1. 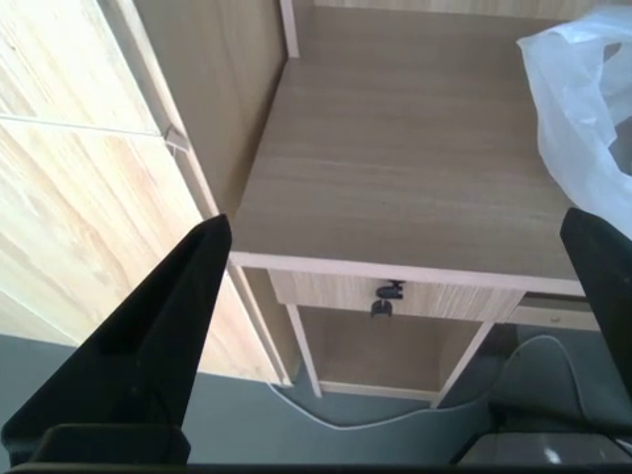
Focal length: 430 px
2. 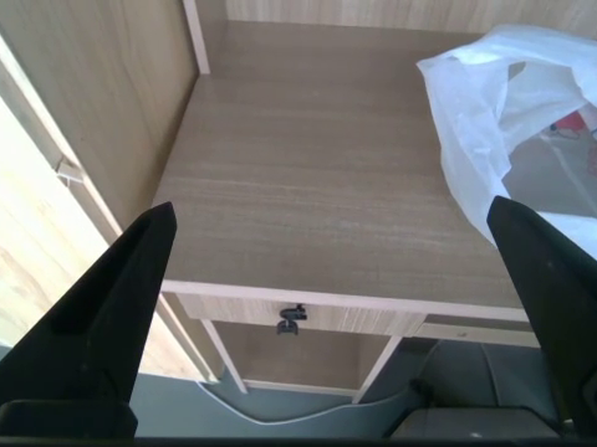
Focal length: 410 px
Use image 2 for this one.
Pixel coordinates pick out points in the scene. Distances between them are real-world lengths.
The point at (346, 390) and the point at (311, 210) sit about 61.9 centimeters from each other.
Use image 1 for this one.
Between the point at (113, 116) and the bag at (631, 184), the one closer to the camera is the bag at (631, 184).
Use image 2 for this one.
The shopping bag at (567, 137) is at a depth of 52.4 centimeters.
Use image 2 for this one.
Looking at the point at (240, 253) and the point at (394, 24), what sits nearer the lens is the point at (240, 253).
